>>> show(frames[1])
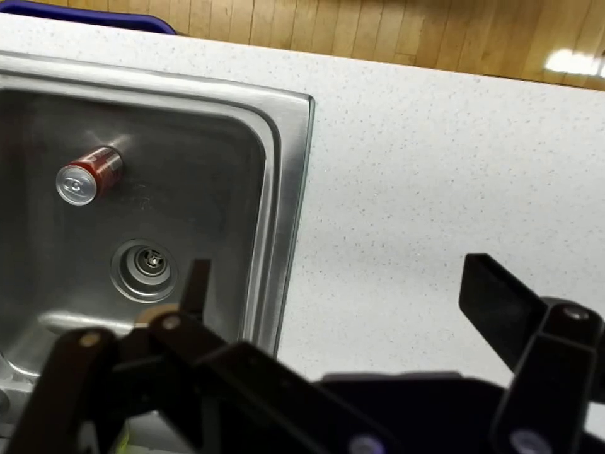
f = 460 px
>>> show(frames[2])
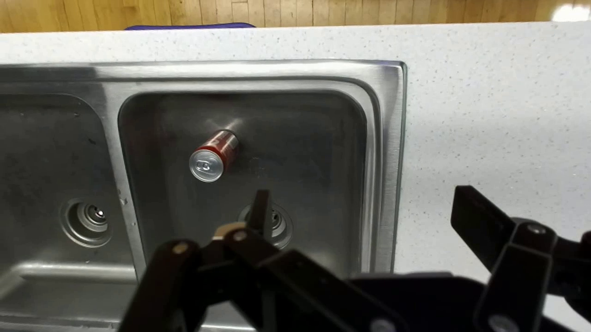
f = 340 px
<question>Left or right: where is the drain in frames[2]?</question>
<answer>left</answer>
